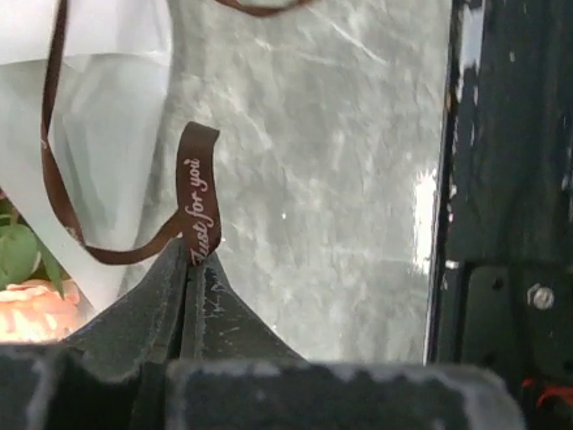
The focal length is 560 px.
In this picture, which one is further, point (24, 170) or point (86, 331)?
point (24, 170)

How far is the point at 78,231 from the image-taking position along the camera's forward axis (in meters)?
0.270

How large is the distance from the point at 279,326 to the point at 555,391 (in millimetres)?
148

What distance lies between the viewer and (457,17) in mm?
305

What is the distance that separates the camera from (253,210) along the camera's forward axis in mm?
311

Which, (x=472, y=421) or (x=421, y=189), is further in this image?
(x=421, y=189)

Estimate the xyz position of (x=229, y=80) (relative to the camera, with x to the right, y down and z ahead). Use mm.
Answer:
(-31, -74, 303)

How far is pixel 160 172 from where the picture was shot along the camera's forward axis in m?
0.307

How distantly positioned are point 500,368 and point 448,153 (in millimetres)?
117

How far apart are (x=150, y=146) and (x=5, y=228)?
8.5 cm

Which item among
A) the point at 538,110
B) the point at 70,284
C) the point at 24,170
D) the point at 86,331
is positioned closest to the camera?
the point at 86,331

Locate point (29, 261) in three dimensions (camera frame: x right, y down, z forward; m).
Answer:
(-0.127, 0.023, 0.267)

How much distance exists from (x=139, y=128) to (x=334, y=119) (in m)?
0.105

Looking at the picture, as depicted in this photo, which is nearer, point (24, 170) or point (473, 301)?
point (24, 170)

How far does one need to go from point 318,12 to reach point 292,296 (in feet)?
0.509

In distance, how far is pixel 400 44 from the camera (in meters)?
0.305

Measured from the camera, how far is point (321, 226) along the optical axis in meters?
0.314

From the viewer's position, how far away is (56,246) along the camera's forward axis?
0.266 m

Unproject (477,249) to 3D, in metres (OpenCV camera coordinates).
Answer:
(0.101, 0.018, 0.317)

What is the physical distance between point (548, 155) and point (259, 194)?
0.503 feet

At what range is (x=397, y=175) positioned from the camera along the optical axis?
0.312 m

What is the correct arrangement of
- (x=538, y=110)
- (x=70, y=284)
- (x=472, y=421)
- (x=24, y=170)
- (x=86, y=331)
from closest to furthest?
(x=472, y=421) → (x=86, y=331) → (x=24, y=170) → (x=70, y=284) → (x=538, y=110)

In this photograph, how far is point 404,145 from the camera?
31.1 cm
